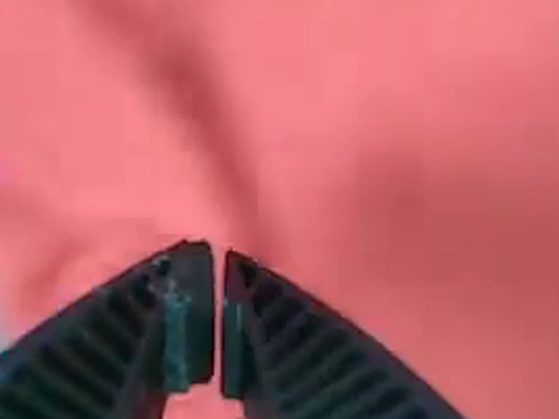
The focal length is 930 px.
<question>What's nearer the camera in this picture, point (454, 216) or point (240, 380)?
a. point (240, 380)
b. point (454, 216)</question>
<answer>a. point (240, 380)</answer>
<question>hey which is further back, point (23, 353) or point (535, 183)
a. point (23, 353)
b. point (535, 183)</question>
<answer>b. point (535, 183)</answer>
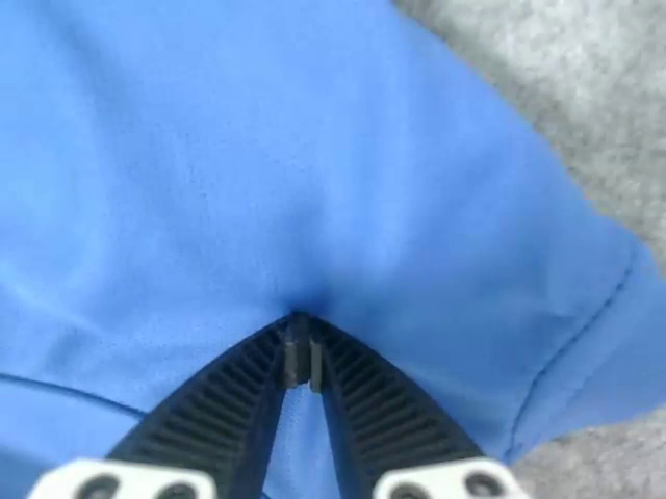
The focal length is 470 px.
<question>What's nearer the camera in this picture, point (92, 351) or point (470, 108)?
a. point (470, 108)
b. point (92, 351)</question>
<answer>a. point (470, 108)</answer>
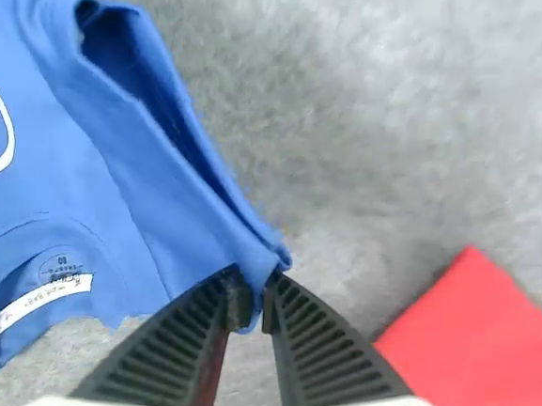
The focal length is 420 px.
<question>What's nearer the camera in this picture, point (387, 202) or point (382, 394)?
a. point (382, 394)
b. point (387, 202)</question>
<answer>a. point (382, 394)</answer>
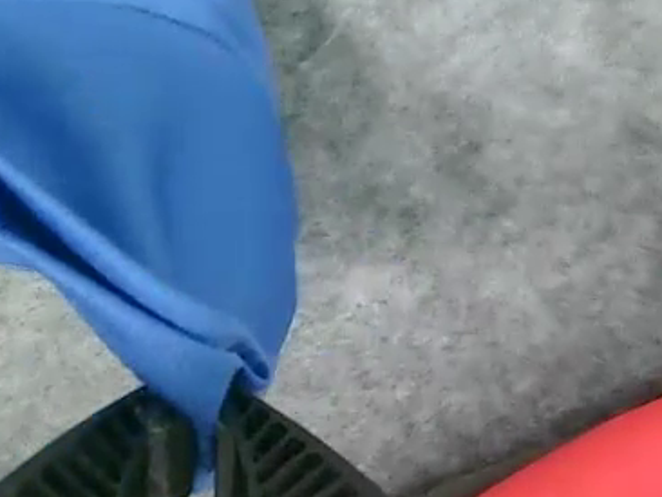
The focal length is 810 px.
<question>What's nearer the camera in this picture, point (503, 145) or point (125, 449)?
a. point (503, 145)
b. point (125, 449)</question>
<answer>b. point (125, 449)</answer>
